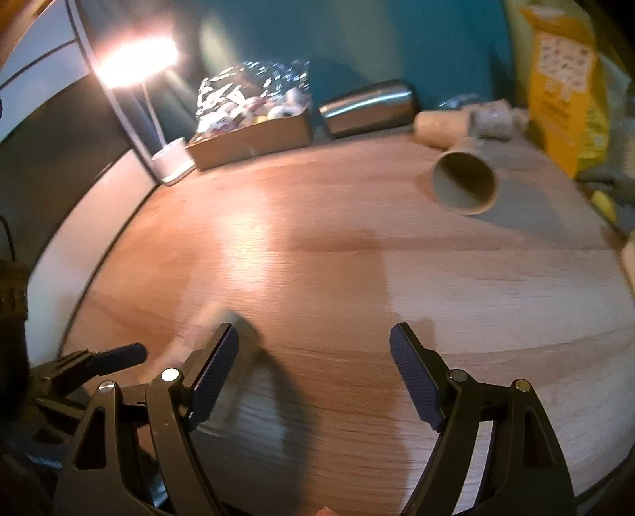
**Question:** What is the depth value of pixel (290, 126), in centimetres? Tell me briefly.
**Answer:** In camera coordinates, pixel (290, 126) has a depth of 36.8 cm.

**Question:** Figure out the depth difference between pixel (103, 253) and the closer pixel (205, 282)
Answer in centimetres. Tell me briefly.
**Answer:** Depth-wise, pixel (103, 253) exceeds pixel (205, 282) by 11.4 cm.

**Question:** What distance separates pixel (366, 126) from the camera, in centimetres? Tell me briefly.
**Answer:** In camera coordinates, pixel (366, 126) has a depth of 36.6 cm.

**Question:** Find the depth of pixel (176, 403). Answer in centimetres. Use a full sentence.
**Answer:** From where the picture was taken, pixel (176, 403) is about 6.1 cm away.

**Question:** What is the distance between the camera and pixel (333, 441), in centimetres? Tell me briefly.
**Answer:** By my estimate, pixel (333, 441) is 13.8 cm from the camera.

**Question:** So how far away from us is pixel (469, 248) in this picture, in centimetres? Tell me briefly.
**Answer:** In camera coordinates, pixel (469, 248) has a depth of 19.9 cm.

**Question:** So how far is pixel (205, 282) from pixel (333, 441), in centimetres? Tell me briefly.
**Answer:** Pixel (205, 282) and pixel (333, 441) are 21.4 cm apart.

